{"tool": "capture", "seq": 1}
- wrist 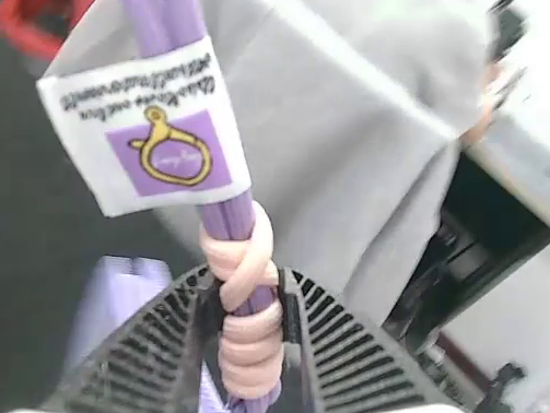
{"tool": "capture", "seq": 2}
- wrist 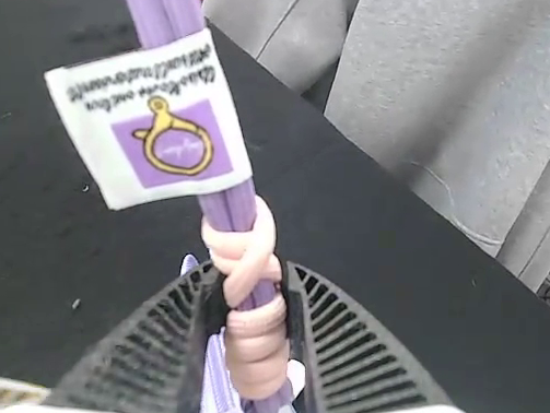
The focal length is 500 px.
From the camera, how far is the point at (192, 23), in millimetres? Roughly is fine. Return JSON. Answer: {"value_mm": 89}
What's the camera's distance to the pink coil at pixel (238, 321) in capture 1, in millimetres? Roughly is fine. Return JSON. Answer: {"value_mm": 126}
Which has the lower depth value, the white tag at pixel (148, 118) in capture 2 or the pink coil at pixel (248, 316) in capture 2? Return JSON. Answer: {"value": "white tag"}
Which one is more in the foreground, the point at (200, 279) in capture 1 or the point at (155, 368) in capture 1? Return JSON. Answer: {"value": "point at (155, 368) in capture 1"}
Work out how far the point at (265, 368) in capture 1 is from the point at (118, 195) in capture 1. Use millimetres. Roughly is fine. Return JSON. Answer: {"value_mm": 60}
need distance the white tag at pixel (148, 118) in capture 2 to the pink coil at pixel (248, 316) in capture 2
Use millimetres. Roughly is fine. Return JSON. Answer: {"value_mm": 57}
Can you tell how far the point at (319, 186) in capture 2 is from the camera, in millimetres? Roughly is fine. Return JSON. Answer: {"value_mm": 484}
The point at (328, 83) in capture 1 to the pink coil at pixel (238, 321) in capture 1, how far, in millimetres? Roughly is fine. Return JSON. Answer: {"value_mm": 402}
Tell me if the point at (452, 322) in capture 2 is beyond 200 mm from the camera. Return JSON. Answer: {"value": true}
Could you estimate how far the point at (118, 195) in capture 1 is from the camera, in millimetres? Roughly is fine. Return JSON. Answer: {"value_mm": 106}
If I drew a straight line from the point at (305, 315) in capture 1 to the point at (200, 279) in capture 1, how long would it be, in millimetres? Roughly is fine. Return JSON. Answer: {"value_mm": 27}
